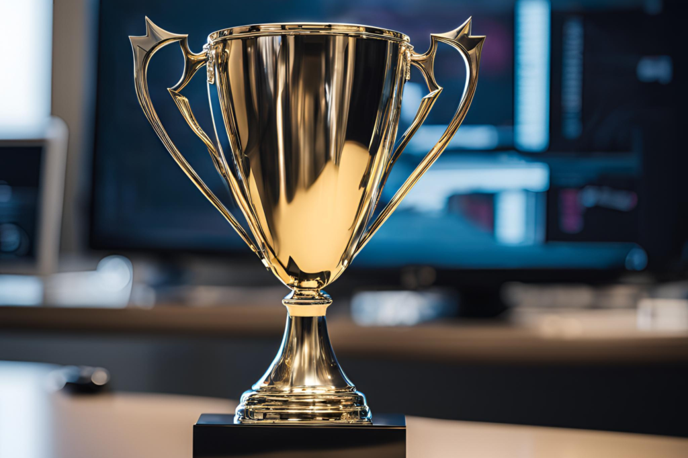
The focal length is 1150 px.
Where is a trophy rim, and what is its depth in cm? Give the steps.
Location: (307, 30)
Edges: (207, 35), (410, 38)
Size in the image = sqrt((410 - 207)**2 + (38 - 35)**2) = 203 px
Physical size ~ 12.4 cm
Distance = focal length * physical size / size in the image = 1150 * 12.4 / 203 = 70.2 cm
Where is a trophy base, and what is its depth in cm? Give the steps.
Location: (298, 438)
Edges: (193, 438), (404, 438)
Size in the image = 404 - 193 = 211 px
Physical size ~ 12.9 cm
Distance = focal length * physical size / size in the image = 1150 * 12.9 / 211 = 70.3 cm
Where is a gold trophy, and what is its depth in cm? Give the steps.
Location: (305, 172)
Edges: (305, 424), (308, 25)
Size in the image = sqrt((308 - 305)**2 + (424 - 25)**2) = 399 px
Physical size ~ 25.2 cm
Distance = focal length * physical size / size in the image = 1150 * 25.2 / 399 = 72.6 cm
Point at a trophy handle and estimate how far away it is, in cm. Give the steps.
Location: (146, 103)
Edges: (146, 19), (261, 258)
Size in the image = sqrt((261 - 146)**2 + (258 - 19)**2) = 265 px
Physical size ~ 17.4 cm
Distance = focal length * physical size / size in the image = 1150 * 17.4 / 265 = 75.5 cm
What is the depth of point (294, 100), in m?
0.71
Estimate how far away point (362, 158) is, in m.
0.73
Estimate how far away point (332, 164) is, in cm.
72.0
